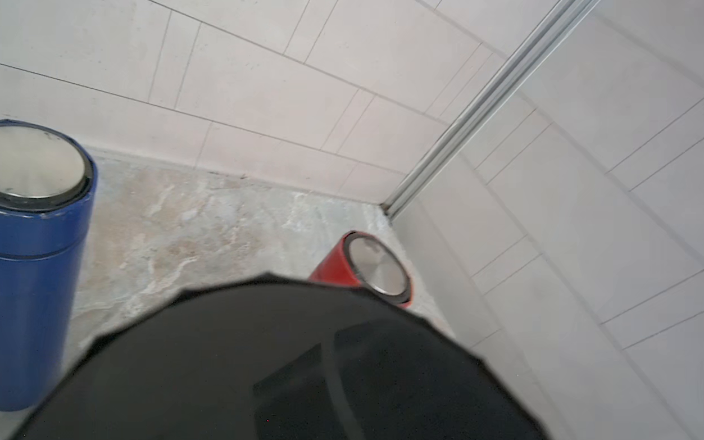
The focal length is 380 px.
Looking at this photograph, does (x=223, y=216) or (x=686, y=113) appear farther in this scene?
(x=686, y=113)

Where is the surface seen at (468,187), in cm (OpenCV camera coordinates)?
(20.4, -5.3, 76.4)

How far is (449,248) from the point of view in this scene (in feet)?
2.549

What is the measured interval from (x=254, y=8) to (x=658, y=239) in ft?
1.908

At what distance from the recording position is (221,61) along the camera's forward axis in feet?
1.588

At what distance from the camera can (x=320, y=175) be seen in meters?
0.720

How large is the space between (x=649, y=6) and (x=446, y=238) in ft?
1.339

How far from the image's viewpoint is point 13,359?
0.659 ft

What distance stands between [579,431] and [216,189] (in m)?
0.619

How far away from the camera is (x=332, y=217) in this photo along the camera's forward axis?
0.705 meters

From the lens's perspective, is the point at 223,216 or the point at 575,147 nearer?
the point at 223,216

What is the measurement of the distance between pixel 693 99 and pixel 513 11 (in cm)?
24.6

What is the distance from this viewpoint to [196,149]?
1.829ft

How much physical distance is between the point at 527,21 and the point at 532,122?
5.75 inches

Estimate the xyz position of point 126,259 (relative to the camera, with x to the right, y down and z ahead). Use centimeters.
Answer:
(-25.9, 4.2, 38.7)

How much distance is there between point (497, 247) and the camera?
28.16 inches

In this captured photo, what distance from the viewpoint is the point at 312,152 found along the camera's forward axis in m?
0.670

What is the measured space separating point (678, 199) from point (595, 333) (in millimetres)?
188

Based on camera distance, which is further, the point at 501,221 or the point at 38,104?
the point at 501,221

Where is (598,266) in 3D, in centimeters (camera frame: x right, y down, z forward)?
(33.5, 6.4, 61.5)

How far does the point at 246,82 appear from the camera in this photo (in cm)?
52.3

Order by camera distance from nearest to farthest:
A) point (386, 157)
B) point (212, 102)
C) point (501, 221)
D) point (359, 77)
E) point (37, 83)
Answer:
point (37, 83)
point (212, 102)
point (359, 77)
point (501, 221)
point (386, 157)

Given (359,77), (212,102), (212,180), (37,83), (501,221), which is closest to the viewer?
(37,83)
